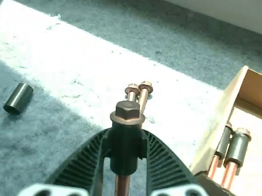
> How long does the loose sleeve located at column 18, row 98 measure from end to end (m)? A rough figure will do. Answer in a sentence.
The object referred to as the loose sleeve located at column 18, row 98 is roughly 0.04 m long.
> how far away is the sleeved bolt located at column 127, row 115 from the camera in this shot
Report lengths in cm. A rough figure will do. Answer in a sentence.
The sleeved bolt located at column 127, row 115 sits 10 cm from the camera.
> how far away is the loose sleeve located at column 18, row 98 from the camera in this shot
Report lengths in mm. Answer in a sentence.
From where the picture was taken, the loose sleeve located at column 18, row 98 is about 208 mm away.
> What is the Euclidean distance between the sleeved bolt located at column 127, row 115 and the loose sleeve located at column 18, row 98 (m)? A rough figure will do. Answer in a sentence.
The distance separating the sleeved bolt located at column 127, row 115 and the loose sleeve located at column 18, row 98 is roughly 0.17 m.
